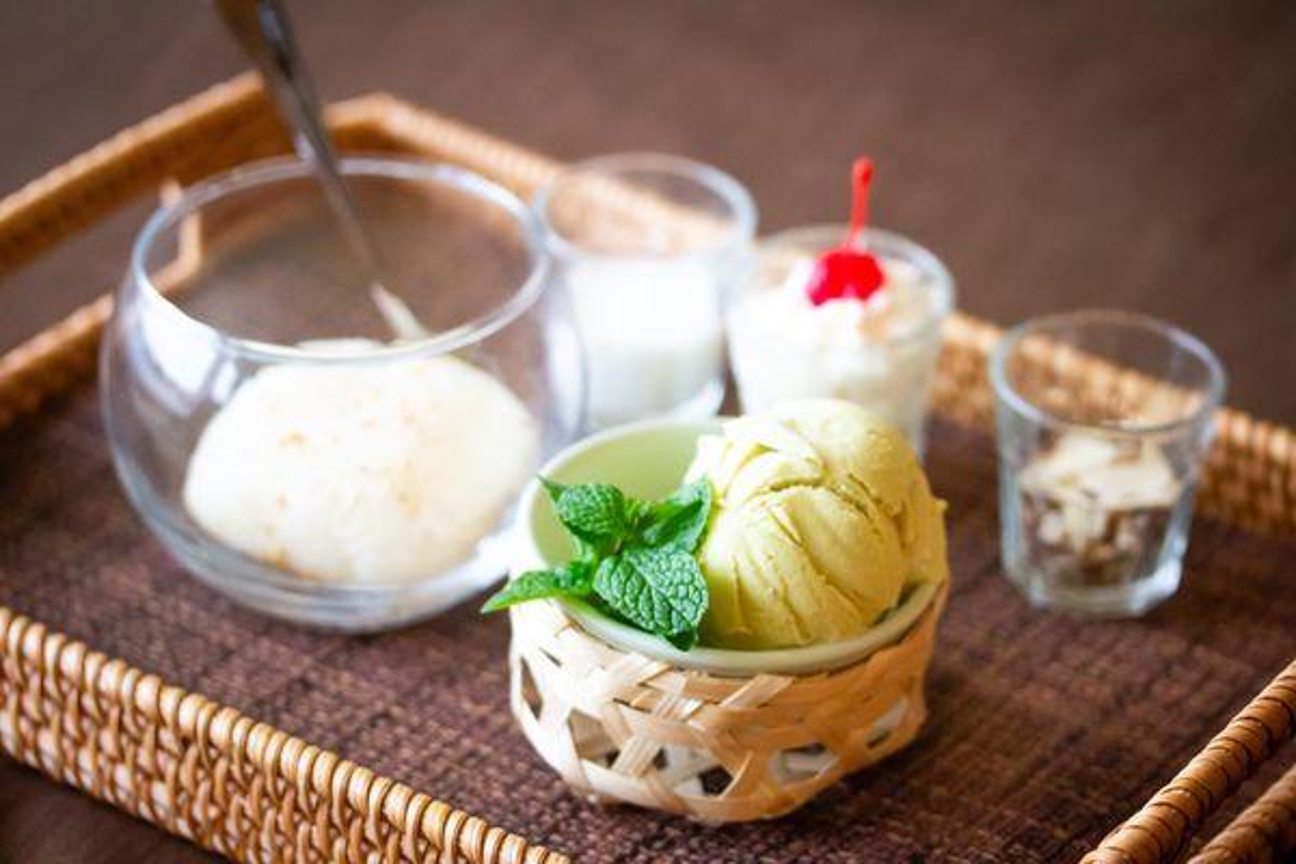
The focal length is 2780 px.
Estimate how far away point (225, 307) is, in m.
0.688
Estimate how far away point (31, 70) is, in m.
0.969
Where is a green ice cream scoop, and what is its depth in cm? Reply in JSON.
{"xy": [813, 525], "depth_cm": 57.4}
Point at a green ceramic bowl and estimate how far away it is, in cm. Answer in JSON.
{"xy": [651, 480], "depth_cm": 62.7}
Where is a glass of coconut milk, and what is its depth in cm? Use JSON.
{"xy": [649, 277], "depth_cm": 73.0}
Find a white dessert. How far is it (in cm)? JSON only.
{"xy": [361, 467], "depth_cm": 62.7}
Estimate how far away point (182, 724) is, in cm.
59.9
